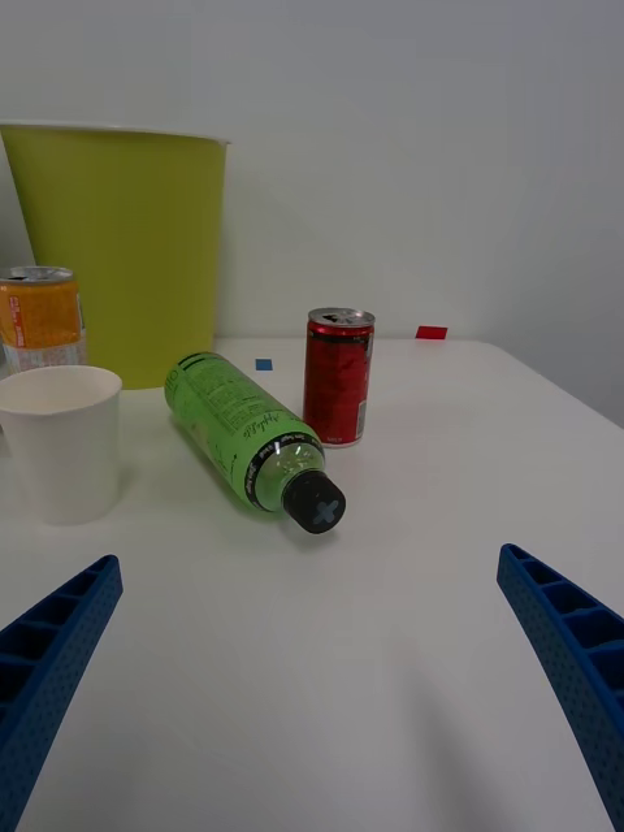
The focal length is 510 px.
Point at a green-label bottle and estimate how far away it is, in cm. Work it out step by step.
Location: (241, 436)
Endpoints: (219, 474), (294, 414)
Apparent span = √((294 − 219)² + (474 − 414)²) = 96 px
True span ≈ 6.4 cm
Distance = focal length × true span ÷ apparent span = 510 × 6.4 ÷ 96 = 34.0 cm
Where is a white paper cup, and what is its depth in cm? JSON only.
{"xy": [63, 438], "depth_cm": 27.8}
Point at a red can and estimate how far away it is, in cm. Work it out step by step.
Location: (338, 373)
Endpoints: (334, 446), (341, 309)
Apparent span = √((341 − 334)² + (446 − 309)²) = 137 px
True span ≈ 11.1 cm
Distance = focal length × true span ÷ apparent span = 510 × 11.1 ÷ 137 = 41.3 cm
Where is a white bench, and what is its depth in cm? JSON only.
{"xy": [338, 676], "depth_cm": 22.9}
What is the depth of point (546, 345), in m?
0.751
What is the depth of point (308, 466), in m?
0.304
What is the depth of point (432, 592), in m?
0.281
